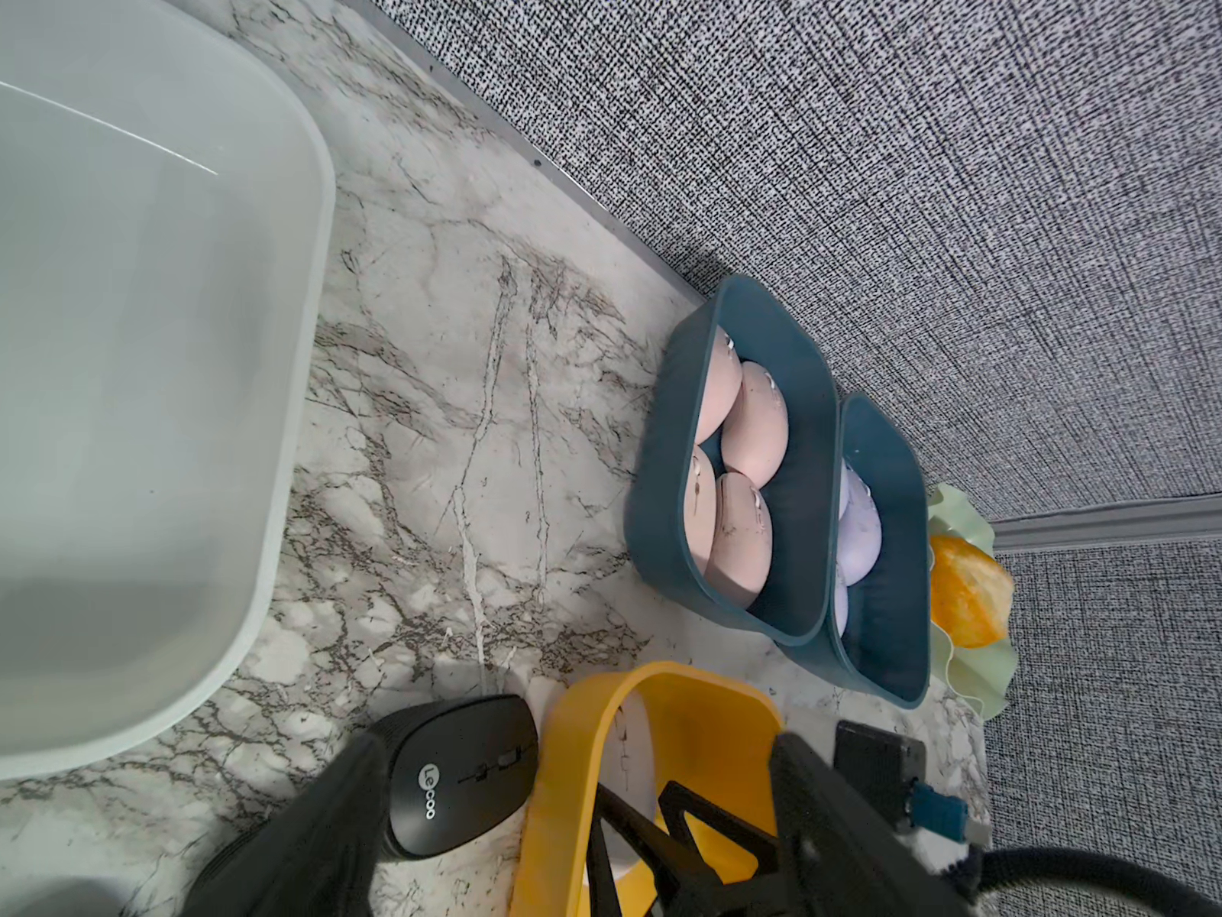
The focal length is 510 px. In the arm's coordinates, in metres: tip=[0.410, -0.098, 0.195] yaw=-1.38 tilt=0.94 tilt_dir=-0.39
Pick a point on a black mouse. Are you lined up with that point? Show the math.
Black mouse: at (463, 746)
Going straight down, the gripper lands at: (329, 676)
Gap right in the picture ≈ 0.054 m
Gap up in the picture ≈ -0.030 m
Picture right, in the arm's axes = (cos(yaw), sin(yaw)) = (cos(-1.38), sin(-1.38)) = (0.190, -0.982)
Picture up, in the arm's axes = (-sin(yaw), cos(yaw)) = (0.982, 0.190)
Move = gap right · picture right + gap up · picture up = 0.054 · (0.190, -0.982) + (-0.030) · (0.982, 0.190) = (-0.019, -0.059) m
New position = tip + move = (0.410, -0.098) + (-0.019, -0.059) = (0.391, -0.157) m
Distance to move = √((-0.019)² + (-0.059)²) = 0.062 m
Lined up (within 0.02 m)? 0.062 ≥ 0.02, so no
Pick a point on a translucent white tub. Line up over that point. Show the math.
Translucent white tub: at (75, 173)
Going straight down, the gripper lands at: (329, 676)
Gap right in the picture ≈ -0.122 m
Gap up in the picture ≈ 0.193 m
Picture right, in the arm's axes = (cos(yaw), sin(yaw)) = (cos(-1.38), sin(-1.38)) = (0.190, -0.982)
Picture up, in the arm's axes = (-sin(yaw), cos(yaw)) = (0.982, 0.190)
Move = gap right · picture right + gap up · picture up = -0.122 · (0.190, -0.982) + 0.193 · (0.982, 0.190) = (0.166, 0.156) m
New position = tip + move = (0.410, -0.098) + (0.166, 0.156) = (0.576, 0.058) m
Distance to move = √(0.166² + 0.156²) = 0.228 m
Lined up already (within 0.02 m)? 0.228 ≥ 0.02, so no
